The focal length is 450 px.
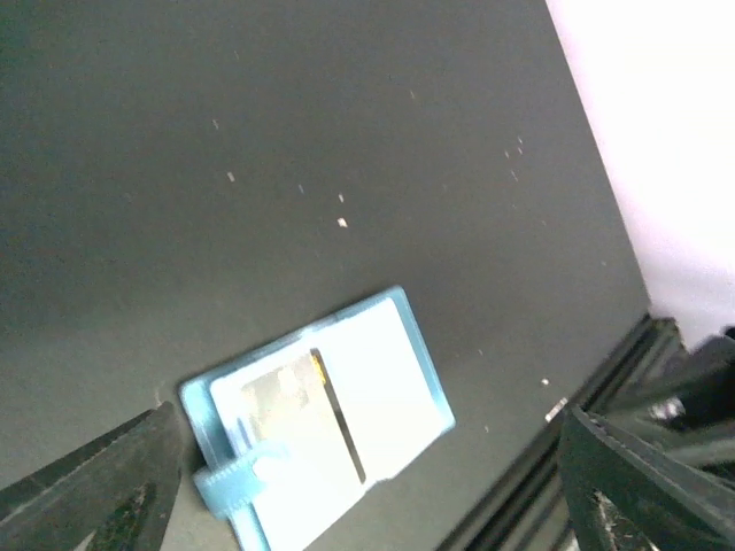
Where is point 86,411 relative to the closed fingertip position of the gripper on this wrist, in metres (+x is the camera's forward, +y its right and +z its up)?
(0.095, -0.121, -0.023)

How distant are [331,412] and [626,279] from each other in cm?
50.9

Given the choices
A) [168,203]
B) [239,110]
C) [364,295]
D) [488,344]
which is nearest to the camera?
[168,203]

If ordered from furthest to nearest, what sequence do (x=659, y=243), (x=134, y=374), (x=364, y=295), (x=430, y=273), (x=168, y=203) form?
(x=659, y=243), (x=430, y=273), (x=364, y=295), (x=168, y=203), (x=134, y=374)

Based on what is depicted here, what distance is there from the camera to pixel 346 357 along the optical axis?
270mm

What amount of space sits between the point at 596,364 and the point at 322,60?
0.417 meters

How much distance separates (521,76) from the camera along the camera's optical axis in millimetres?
528

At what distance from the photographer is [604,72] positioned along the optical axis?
661mm

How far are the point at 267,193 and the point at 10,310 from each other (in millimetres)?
139

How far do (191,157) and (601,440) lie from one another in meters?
0.237

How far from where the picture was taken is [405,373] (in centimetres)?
29.8

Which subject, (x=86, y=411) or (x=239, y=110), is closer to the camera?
(x=86, y=411)

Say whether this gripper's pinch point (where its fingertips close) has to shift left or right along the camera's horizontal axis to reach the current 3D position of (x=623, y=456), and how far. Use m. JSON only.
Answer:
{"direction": "right", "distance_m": 0.040}

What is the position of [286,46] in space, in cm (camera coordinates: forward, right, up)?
(30.6, -5.6, 15.9)

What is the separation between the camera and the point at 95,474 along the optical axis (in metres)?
0.065

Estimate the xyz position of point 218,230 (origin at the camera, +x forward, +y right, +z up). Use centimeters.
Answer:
(24.6, -8.2, 2.7)

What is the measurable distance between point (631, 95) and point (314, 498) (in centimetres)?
69.3

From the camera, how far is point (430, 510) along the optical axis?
0.983 feet

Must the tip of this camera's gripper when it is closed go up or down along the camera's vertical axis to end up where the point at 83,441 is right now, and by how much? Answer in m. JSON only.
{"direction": "down", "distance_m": 0.035}

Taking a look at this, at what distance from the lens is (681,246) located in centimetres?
65.3

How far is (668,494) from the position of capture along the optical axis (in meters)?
0.060

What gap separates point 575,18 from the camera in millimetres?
668

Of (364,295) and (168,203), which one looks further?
(364,295)

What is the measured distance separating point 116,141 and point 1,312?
3.73 inches

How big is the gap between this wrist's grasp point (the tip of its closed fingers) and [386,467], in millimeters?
194

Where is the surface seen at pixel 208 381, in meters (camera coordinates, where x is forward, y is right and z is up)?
(0.221, -0.079, -0.050)

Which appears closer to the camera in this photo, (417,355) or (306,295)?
(306,295)
